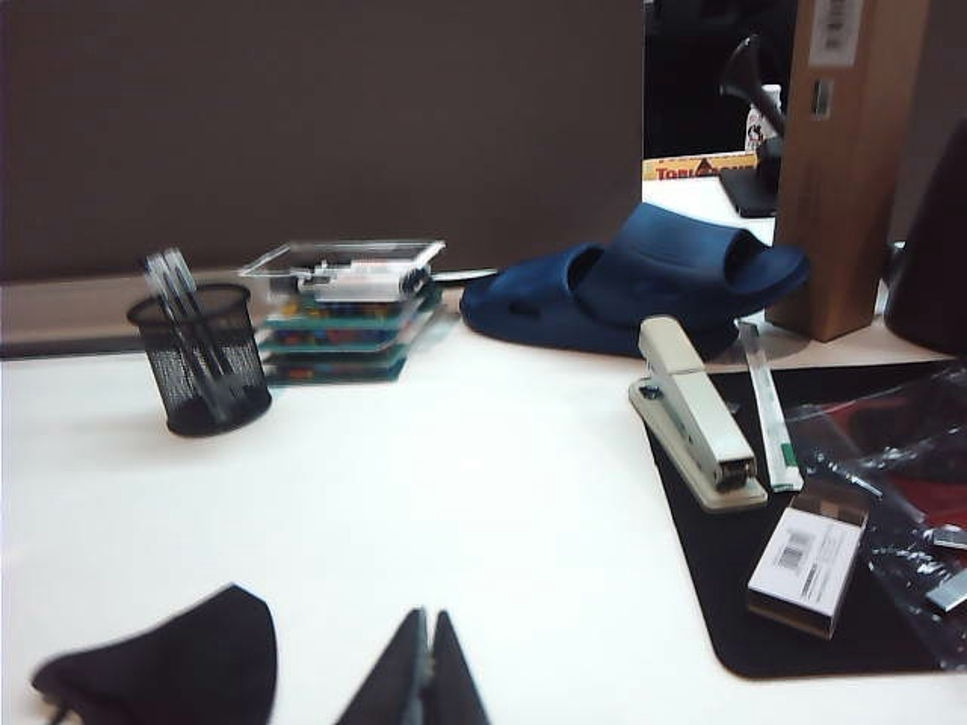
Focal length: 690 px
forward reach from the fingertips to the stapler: 27.9 centimeters
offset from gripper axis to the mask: Left 14.8 centimeters; down 22.0 centimeters
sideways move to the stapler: Right 12.7 centimeters
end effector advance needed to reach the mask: 14.3 centimeters
